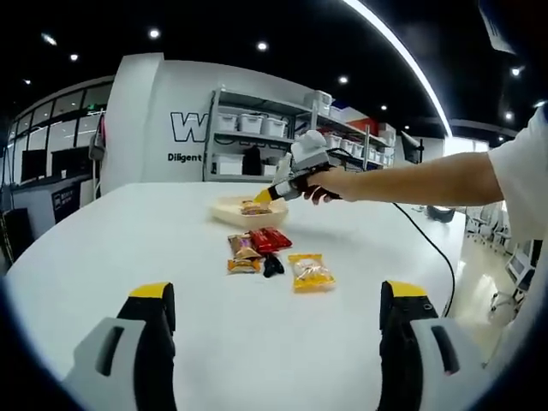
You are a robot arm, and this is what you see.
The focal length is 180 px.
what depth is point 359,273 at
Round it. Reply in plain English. From the lens, point 359,273 is about 25 cm away.
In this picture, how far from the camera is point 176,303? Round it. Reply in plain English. From the viewpoint of this photo, point 176,303 is 15 cm away.
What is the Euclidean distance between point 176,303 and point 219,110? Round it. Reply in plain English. In the real scene, point 176,303 and point 219,110 are separated by 280 cm, point to point.
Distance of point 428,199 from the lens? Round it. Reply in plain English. Along the camera's viewing axis, point 428,199 is 24 cm out.
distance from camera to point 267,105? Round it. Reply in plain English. Looking through the camera, point 267,105 is about 251 cm away.
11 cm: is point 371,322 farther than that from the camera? Yes
